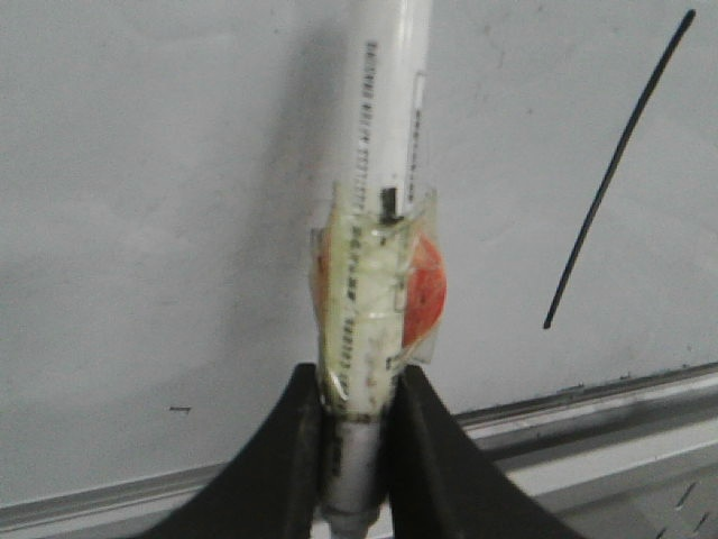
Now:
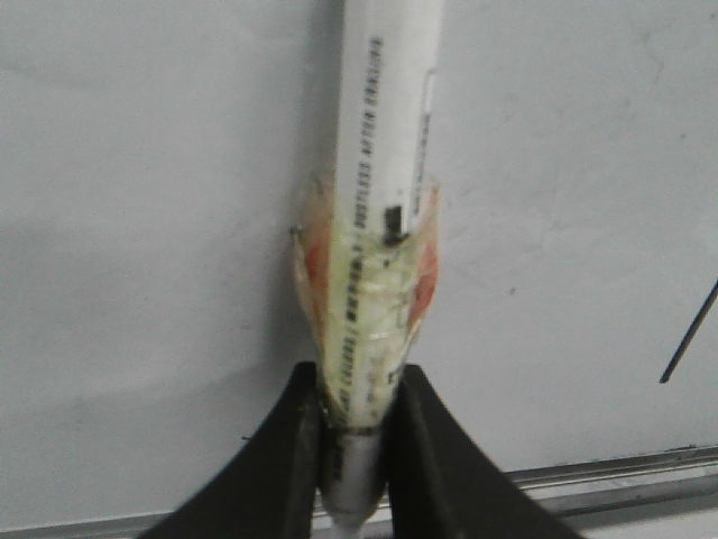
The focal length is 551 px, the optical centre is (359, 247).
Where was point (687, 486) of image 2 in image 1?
[580, 423]
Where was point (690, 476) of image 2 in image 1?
[582, 413]
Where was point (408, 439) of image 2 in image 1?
on the gripper
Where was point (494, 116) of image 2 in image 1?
hidden
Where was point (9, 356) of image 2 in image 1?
out of view
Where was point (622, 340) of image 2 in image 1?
[506, 292]
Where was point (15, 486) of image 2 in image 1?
out of view
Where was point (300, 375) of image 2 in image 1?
on the gripper
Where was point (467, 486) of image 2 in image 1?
on the gripper
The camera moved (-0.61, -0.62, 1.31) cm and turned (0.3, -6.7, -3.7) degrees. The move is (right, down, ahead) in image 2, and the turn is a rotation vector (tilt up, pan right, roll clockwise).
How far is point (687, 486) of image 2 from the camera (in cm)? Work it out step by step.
Match in image 1: (580, 423)
Lens distortion: small
Without the rotation = (580, 423) rotated by (-0.3, 6.7, 3.7) degrees = (646, 453)
Shift in x = 646 - 687 = -41 px
Pixels from centre = 646 - 359 = 287 px
Depth = (focal length * move right - pixels from centre * move ahead) / shift = (551 * (-0.61) - 287 * 1.31) / (-41) = (-336.11 - 375.97) / (-41) = -712.08 / (-41) = 17.4 cm
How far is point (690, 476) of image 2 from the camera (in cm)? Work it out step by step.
Match in image 1: (582, 413)
Lens distortion: small
Without the rotation = (582, 413) rotated by (-0.3, 6.7, 3.7) degrees = (649, 443)
Shift in x = 649 - 690 = -41 px
Pixels from centre = 649 - 359 = 290 px
Depth = (focal length * move right - pixels from centre * move ahead) / shift = (551 * (-0.61) - 290 * 1.31) / (-41) = (-336.11 - 379.9) / (-41) = -716.01 / (-41) = 17.5 cm
